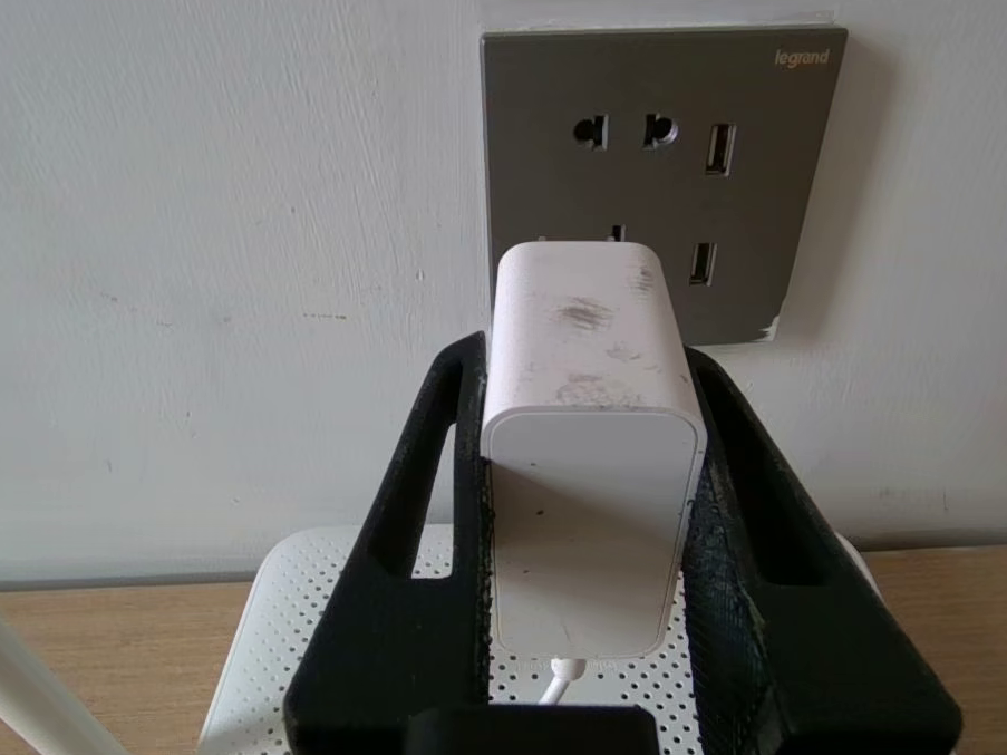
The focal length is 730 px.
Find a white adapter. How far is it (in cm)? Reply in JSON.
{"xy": [594, 431], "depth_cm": 9.6}
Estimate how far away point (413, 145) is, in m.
0.186
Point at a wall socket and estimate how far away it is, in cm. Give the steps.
Position in the image: (654, 126)
Endpoints: (488, 191), (811, 183)
Span in pixels = √((811 - 488)² + (191 - 183)²) = 323 px
Actual span ≈ 8.4 cm
Distance = focal length × actual span / span in pixels = 730 × 8.4 / 323 = 19.0 cm
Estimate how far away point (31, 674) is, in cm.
14.5
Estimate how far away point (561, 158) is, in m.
0.180
